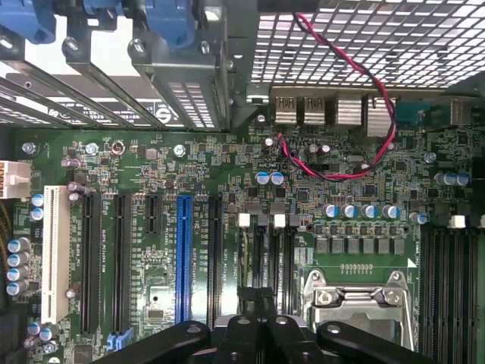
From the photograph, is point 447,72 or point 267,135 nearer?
point 447,72

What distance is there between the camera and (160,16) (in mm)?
80

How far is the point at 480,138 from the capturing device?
0.206 m

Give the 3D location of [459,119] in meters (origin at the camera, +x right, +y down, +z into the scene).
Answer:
(0.132, -0.040, 0.179)

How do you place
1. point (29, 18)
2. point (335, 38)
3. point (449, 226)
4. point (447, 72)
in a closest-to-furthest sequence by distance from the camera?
1. point (29, 18)
2. point (335, 38)
3. point (447, 72)
4. point (449, 226)

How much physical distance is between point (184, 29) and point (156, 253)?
0.501 feet

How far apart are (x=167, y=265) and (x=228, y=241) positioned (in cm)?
4.4

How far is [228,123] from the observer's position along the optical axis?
18.8cm

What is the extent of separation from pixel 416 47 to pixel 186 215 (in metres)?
0.150

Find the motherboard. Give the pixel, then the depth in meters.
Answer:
(151, 152), 0.200 meters

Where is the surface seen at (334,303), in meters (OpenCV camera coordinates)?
(0.062, 0.078, 0.197)

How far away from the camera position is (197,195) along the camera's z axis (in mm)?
200

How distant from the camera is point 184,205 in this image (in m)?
0.193

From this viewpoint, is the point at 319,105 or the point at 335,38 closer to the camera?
the point at 335,38

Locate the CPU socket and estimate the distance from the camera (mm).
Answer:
(356, 303), 195 mm

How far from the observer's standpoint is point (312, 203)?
20.2 cm

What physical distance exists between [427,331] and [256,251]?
5.10 inches

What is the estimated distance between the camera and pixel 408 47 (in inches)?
4.68

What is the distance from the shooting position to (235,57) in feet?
0.428
